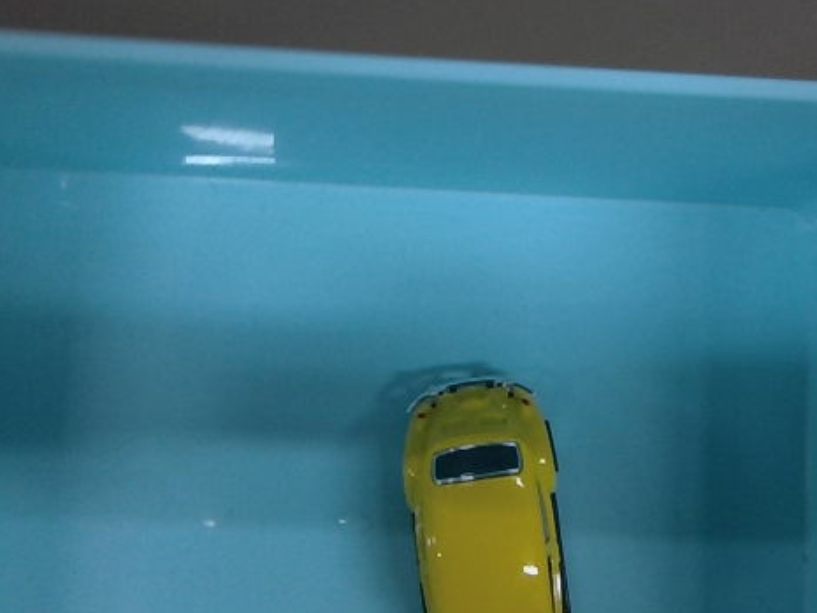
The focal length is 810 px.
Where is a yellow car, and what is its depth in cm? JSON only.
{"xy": [482, 466], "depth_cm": 25.7}
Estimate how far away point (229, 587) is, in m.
0.283
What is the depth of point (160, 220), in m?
0.294
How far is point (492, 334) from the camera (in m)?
0.299
